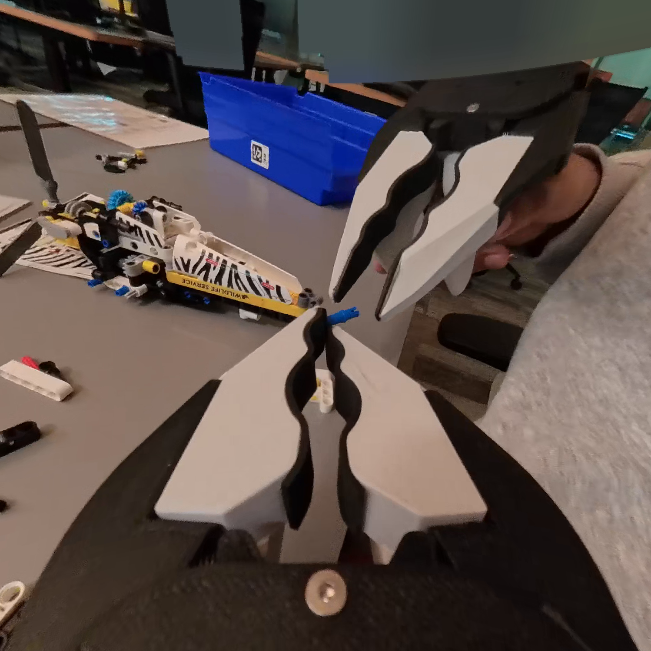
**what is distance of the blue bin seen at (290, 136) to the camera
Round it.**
0.50 m.

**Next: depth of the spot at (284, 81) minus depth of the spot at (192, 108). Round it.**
2.54 m.

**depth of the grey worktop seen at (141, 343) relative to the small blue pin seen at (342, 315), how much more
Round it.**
0.08 m.

